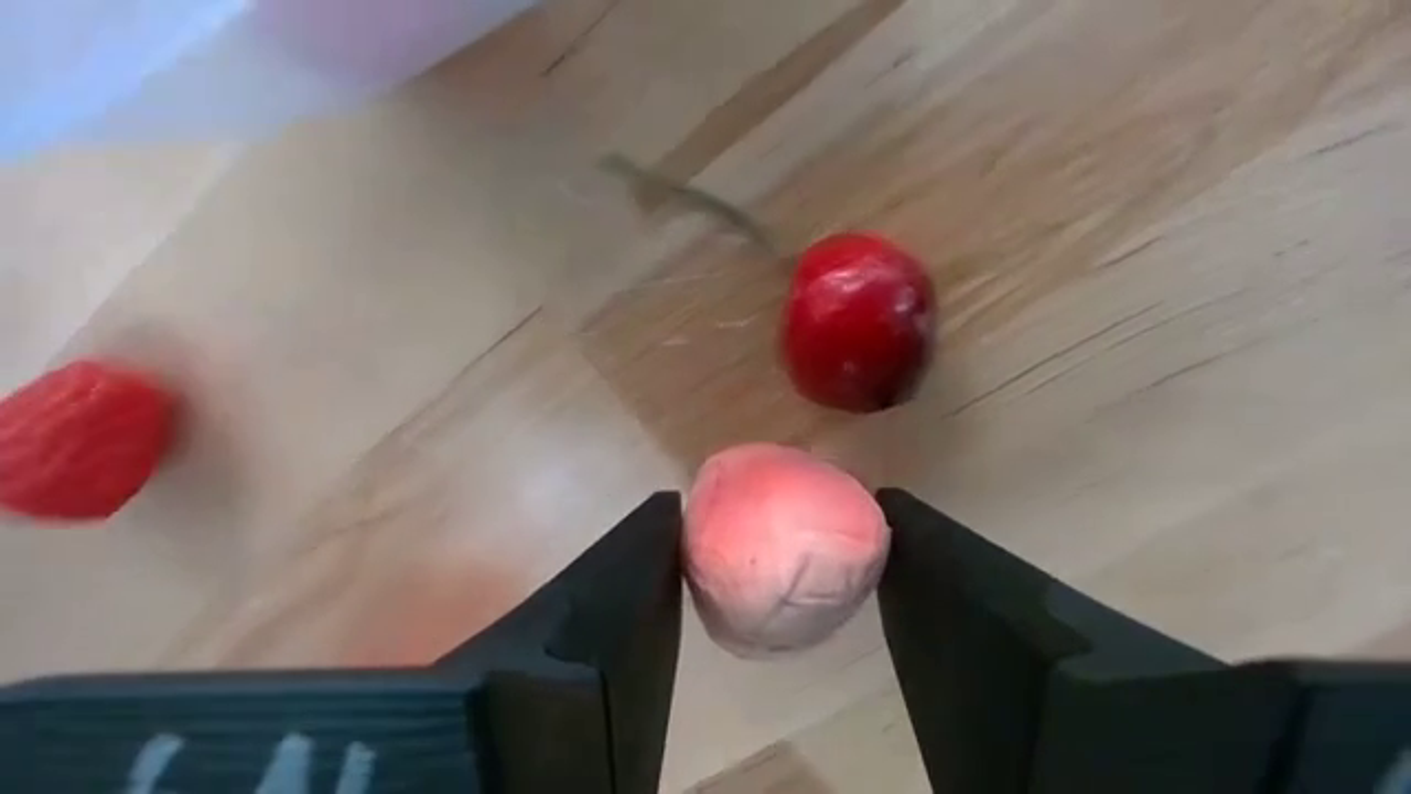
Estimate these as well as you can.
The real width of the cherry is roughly 0.7 inches.
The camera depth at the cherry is 3.5 inches.
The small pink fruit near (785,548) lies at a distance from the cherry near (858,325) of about 1.1 inches.
